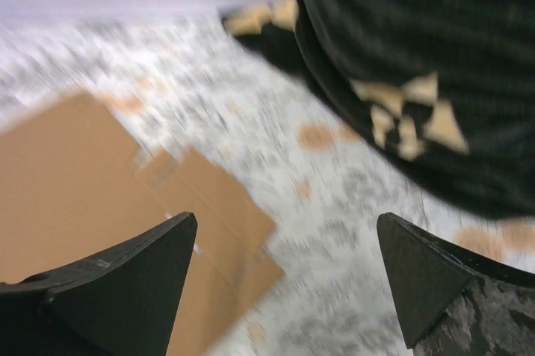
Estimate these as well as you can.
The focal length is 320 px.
camera depth of the cardboard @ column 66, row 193 (cm) ... 32
side shift to align with the cardboard (cm; positive means right) ... -22
